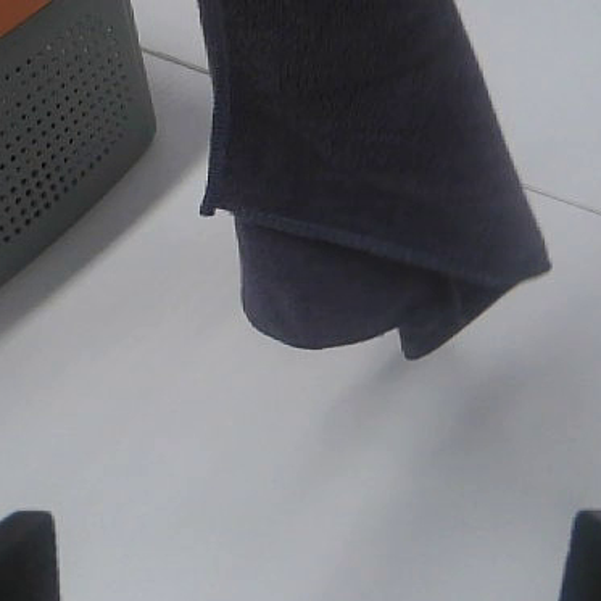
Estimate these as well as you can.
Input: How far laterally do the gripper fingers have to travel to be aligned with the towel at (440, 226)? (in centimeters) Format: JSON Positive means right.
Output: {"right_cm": 5.9}
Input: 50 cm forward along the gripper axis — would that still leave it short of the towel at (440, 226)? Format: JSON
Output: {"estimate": false}
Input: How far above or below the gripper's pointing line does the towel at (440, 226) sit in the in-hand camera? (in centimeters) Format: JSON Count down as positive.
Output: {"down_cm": -0.5}
